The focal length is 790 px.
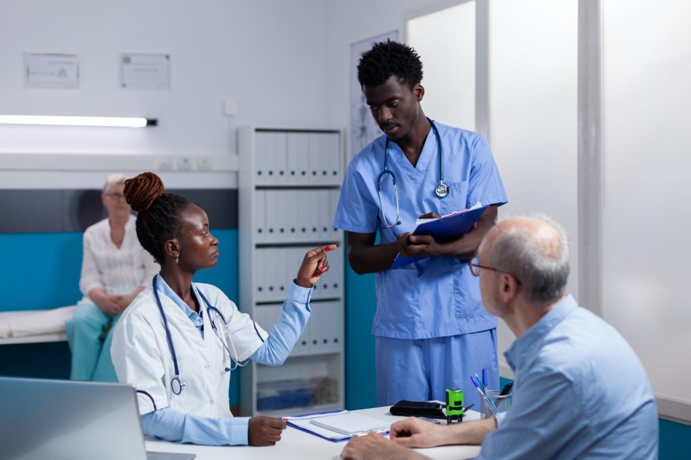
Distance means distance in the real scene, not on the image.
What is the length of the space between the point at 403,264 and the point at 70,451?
1266 mm

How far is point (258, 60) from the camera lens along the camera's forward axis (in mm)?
4637

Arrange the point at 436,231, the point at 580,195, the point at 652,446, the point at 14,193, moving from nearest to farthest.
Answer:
the point at 652,446
the point at 436,231
the point at 580,195
the point at 14,193

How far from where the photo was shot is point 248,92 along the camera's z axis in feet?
15.1

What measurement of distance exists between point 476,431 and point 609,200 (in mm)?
1292

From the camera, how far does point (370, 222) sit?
96.3 inches

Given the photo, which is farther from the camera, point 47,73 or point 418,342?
point 47,73

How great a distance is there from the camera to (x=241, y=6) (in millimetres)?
4594

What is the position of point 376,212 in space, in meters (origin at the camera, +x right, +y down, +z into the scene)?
(0.10, -0.06, 2.45)

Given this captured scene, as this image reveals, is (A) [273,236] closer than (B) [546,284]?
No

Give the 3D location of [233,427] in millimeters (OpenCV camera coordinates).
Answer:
(-238, 418, 1682)

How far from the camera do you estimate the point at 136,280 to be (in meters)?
4.12

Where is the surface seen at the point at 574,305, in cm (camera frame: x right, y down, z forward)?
(40, 13, 140)

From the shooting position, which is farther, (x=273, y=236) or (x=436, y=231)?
(x=273, y=236)

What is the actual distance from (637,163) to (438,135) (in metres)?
0.69

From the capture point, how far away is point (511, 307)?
4.79 feet

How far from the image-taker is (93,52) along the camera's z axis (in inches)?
169

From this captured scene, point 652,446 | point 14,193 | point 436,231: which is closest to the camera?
point 652,446

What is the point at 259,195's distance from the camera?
14.2ft

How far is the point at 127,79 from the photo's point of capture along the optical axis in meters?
4.36

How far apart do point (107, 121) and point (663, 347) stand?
120 inches

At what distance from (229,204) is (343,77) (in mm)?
979

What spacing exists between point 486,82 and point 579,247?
90cm
